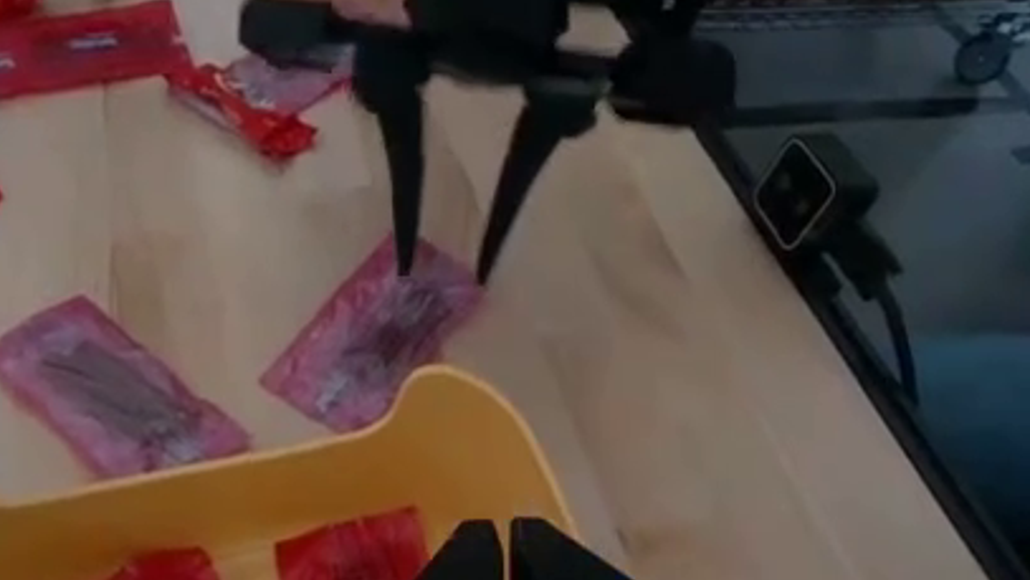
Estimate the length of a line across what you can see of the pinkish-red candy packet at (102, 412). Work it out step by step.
Actual size ≈ 5.3 cm
Edges: (72, 449), (151, 354)
Size in the image = √((151 - 72)² + (449 - 354)²) = 124 px
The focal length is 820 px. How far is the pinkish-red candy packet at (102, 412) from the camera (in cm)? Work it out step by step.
Depth = focal length × actual size / size in the image = 820 × 5.3 / 124 = 35.0 cm
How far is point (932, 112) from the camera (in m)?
2.058
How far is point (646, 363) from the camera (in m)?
0.385
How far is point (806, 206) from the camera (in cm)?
40.8
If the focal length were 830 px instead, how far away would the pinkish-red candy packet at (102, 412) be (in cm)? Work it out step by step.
Depth = focal length × actual size / size in the image = 830 × 5.3 / 124 = 35.5 cm
